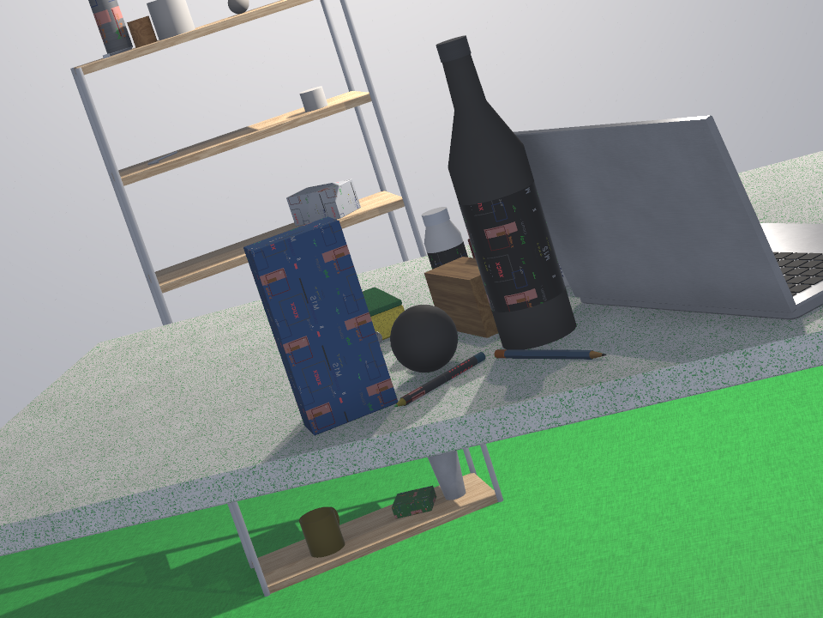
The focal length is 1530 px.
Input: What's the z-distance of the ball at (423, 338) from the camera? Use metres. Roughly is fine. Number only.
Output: 1.5
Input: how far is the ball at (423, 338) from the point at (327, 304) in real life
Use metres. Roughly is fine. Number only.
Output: 0.1
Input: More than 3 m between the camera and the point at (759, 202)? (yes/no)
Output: no
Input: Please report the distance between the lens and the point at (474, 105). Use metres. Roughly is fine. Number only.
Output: 1.4
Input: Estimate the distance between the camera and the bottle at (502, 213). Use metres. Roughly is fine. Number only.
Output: 1.4
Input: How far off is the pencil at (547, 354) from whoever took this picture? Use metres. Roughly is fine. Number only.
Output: 1.4
